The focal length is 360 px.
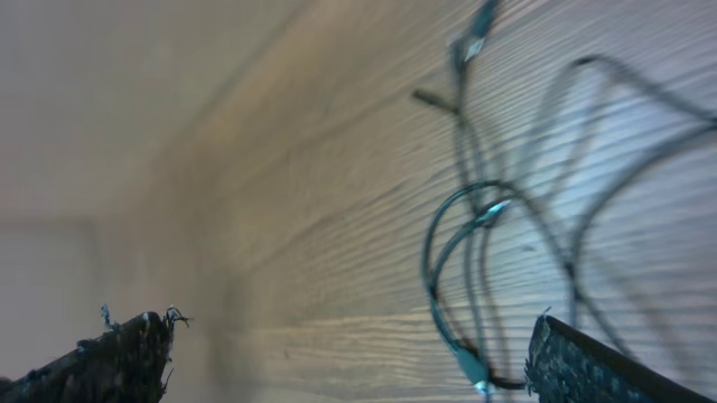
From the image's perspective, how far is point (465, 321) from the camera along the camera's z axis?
12.45 inches

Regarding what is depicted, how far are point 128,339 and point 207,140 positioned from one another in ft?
1.944

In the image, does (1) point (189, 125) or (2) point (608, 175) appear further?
(1) point (189, 125)

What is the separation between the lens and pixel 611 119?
0.801 feet

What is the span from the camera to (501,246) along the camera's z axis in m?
0.295

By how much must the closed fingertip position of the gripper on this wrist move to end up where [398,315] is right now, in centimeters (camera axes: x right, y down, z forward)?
(4.3, 8.1, 26.9)

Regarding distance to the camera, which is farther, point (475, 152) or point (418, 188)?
point (418, 188)

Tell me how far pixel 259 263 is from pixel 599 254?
0.413 metres

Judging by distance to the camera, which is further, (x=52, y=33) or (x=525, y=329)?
(x=52, y=33)

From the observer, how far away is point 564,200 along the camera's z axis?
26.4 centimetres

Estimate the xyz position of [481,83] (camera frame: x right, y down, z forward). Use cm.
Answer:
(10.5, -9.7, 30.4)

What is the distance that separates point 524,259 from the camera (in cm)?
28.3

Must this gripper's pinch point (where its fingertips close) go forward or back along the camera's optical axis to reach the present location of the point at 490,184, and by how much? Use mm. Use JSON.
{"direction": "forward", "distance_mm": 205}

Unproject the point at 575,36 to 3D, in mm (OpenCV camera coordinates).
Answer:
(157, -117, 257)

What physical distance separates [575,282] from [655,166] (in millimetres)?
93

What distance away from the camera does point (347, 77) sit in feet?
1.320

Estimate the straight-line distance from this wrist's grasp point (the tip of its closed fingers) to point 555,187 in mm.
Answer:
232

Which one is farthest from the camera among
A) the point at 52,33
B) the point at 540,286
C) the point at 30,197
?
the point at 30,197

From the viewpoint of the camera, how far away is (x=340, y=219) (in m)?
0.414

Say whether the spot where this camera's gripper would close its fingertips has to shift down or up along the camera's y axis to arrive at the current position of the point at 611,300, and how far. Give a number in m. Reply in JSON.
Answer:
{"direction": "down", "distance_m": 0.034}

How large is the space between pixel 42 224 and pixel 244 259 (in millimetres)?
873

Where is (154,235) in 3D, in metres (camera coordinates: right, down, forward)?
(-0.438, 0.079, 0.786)

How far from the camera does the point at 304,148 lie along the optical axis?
453 mm

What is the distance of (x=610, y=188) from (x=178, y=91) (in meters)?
0.580

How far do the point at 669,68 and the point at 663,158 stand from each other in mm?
56

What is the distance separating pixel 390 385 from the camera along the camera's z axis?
0.372 m

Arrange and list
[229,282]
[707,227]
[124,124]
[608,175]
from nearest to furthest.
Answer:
[707,227] → [608,175] → [229,282] → [124,124]
